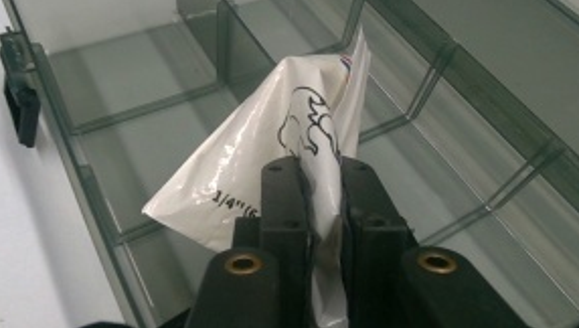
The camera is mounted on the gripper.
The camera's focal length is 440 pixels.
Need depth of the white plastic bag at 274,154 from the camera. ~9.5 centimetres
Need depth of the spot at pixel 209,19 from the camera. ~17.4 centimetres
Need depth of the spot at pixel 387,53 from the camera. ~18.4 centimetres
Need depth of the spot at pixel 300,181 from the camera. ~9.0 centimetres
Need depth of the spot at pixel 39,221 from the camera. ~14.1 centimetres
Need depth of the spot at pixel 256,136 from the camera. ~9.2 centimetres
